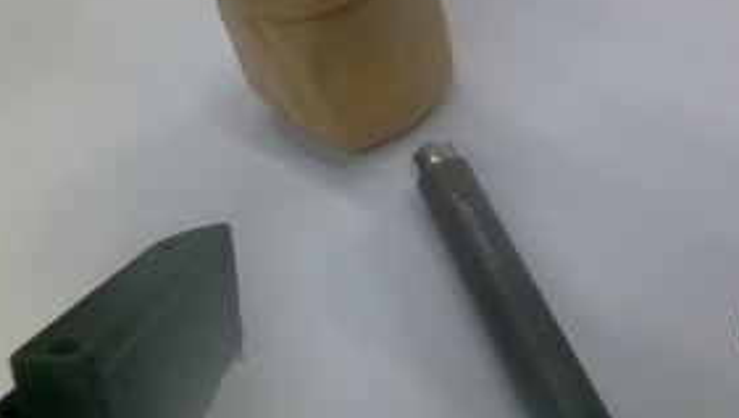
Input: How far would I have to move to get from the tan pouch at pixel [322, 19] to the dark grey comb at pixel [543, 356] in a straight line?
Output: 11.7 centimetres
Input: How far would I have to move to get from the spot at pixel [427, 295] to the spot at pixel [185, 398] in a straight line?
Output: 10.6 centimetres
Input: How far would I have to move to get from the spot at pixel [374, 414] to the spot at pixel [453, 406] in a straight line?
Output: 2.2 centimetres
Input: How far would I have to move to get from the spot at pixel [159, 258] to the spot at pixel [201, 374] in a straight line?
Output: 1.7 centimetres
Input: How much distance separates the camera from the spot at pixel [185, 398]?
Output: 7.9 centimetres
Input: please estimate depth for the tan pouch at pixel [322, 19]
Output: 17.5 centimetres
